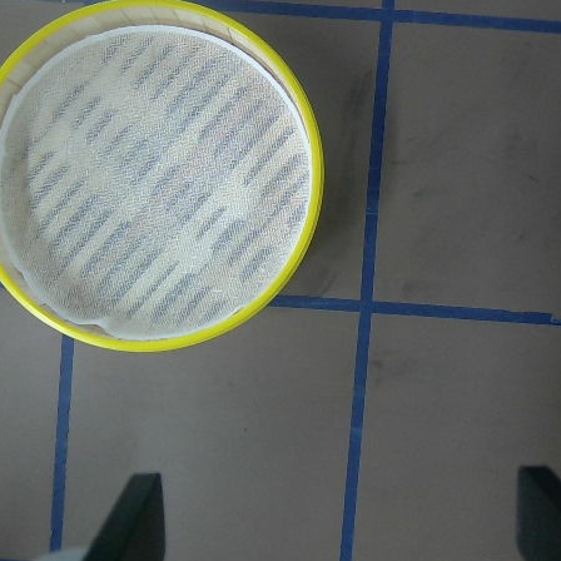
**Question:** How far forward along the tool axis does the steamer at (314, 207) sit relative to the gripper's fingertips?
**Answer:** Approximately 22.4 cm

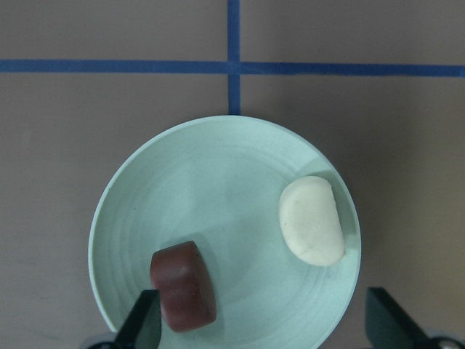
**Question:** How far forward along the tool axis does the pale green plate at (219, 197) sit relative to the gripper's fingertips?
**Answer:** Approximately 11.0 cm

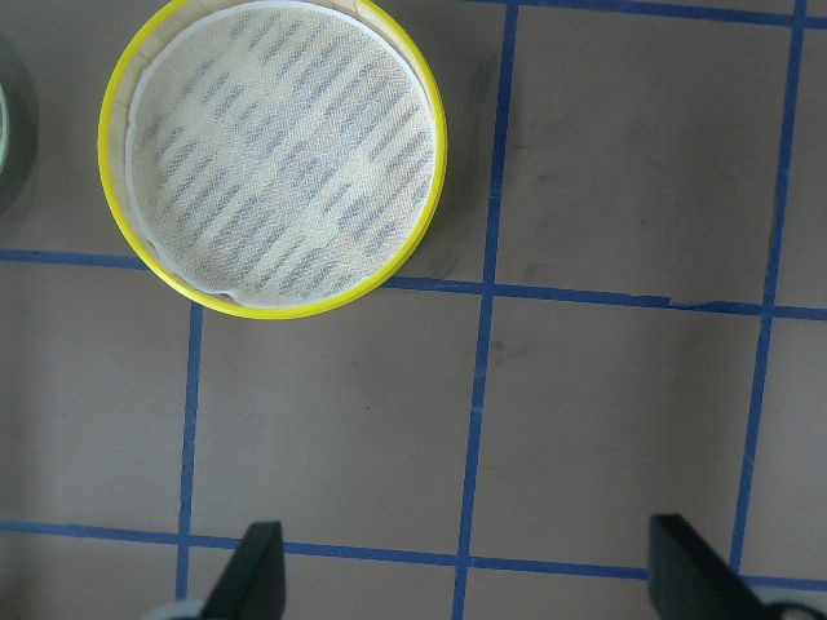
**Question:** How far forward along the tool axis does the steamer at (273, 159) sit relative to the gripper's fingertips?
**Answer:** Approximately 26.2 cm

